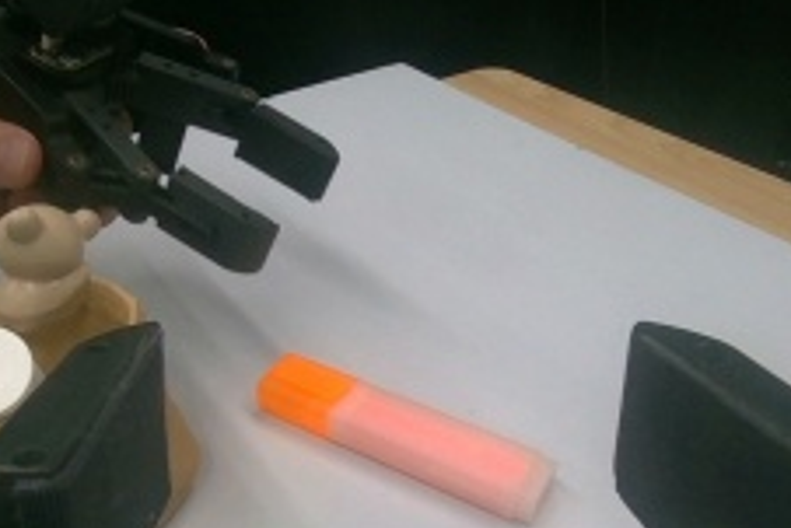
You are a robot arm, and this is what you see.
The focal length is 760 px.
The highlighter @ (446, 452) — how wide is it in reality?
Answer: 0.026m or so.
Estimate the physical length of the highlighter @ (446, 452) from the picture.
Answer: I make the highlighter @ (446, 452) about 0.111m.
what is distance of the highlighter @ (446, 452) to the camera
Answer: It's about 0.263m away.
